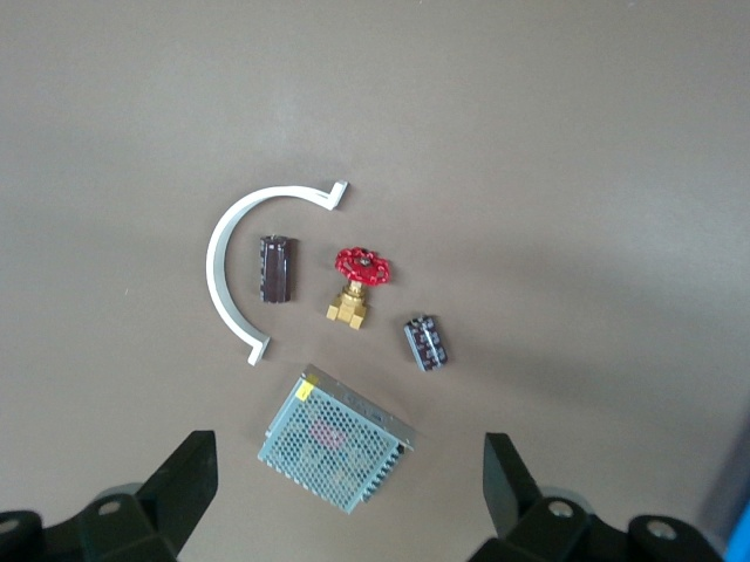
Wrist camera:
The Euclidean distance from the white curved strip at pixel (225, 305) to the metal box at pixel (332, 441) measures 170 mm.
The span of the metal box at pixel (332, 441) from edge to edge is 130 mm.
